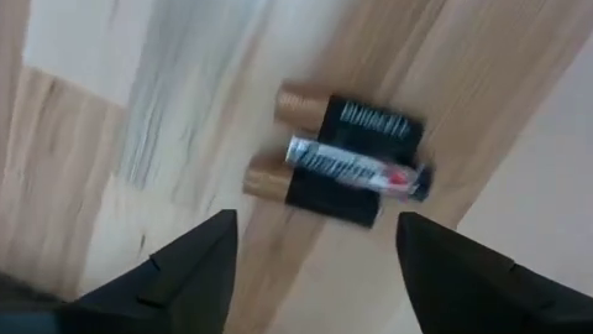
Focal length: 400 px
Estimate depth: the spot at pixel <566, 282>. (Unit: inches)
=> 6.0 in
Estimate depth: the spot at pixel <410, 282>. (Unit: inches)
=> 3.9 in
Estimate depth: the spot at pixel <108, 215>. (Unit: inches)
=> 6.5 in
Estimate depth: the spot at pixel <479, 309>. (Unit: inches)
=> 2.8 in
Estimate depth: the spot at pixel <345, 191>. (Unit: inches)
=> 5.5 in
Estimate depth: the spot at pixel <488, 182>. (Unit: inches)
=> 5.5 in
